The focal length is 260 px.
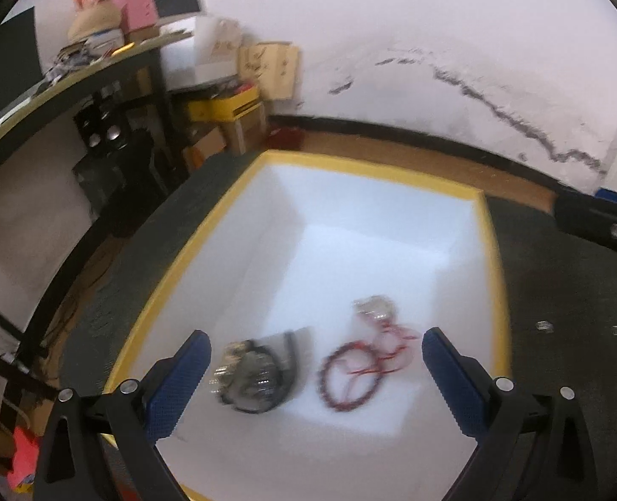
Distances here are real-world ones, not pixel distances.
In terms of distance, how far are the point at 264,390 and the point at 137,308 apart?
0.20 metres

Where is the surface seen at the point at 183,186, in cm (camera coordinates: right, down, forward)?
(-23.4, -12.1, 43.6)

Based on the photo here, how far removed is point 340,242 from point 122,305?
304 mm

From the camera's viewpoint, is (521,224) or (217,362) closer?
(217,362)

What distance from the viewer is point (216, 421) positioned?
192 millimetres

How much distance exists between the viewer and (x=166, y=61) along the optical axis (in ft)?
2.65

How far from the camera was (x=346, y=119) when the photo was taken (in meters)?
1.45

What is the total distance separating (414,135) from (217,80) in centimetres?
115.9

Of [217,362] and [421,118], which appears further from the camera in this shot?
[421,118]

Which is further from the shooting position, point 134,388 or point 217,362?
point 217,362

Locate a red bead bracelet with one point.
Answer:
(347,379)

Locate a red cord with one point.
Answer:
(384,369)

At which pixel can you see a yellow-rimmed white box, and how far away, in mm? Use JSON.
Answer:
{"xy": [493, 254], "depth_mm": 178}

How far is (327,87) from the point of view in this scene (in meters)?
1.32

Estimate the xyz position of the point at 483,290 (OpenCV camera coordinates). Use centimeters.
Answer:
(14.8, 3.3, 18.3)

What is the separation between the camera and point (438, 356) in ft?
0.29

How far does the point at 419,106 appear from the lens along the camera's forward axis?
124.3 cm

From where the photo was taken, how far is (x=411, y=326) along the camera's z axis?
0.25m

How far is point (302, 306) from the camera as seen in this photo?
0.27 metres

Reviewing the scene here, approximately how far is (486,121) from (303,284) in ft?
5.18
